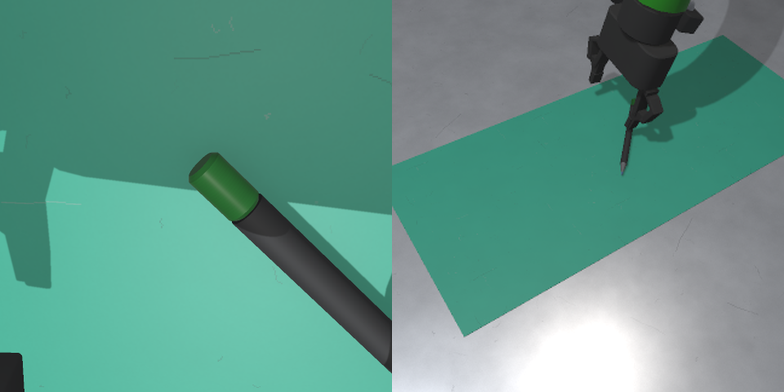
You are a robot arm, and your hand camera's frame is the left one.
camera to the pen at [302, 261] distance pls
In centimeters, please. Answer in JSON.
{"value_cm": 11.6}
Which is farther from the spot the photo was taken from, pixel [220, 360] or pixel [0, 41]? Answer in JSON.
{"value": "pixel [220, 360]"}
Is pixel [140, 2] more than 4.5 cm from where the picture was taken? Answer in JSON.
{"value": true}
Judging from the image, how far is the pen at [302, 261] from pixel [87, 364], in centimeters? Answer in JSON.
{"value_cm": 6.6}
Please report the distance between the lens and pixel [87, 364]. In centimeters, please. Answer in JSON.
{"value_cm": 14.4}
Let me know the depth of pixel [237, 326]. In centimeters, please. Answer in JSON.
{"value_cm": 13.5}
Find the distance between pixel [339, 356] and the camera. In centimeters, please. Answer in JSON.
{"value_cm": 13.5}
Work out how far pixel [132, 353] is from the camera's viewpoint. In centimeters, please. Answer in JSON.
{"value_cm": 14.1}
